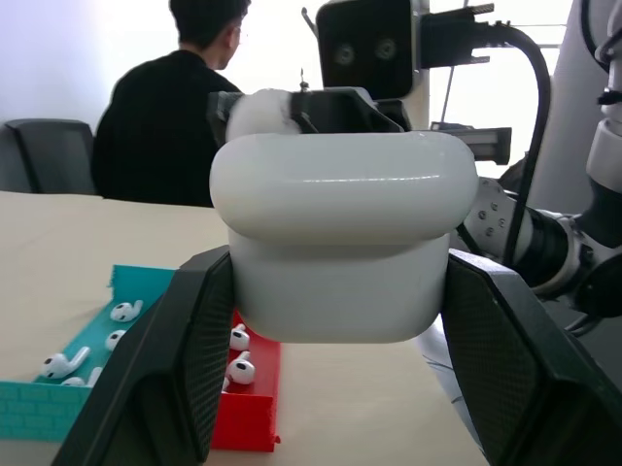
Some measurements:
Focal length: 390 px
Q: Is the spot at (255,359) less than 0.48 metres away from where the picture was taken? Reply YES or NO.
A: YES
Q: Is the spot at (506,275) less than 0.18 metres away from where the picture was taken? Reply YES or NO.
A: YES
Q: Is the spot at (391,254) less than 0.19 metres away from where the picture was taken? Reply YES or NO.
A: YES
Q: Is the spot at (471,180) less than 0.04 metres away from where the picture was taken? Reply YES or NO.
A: NO
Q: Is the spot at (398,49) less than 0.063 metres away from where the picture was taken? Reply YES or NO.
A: NO
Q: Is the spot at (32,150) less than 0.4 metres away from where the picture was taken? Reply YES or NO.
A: NO
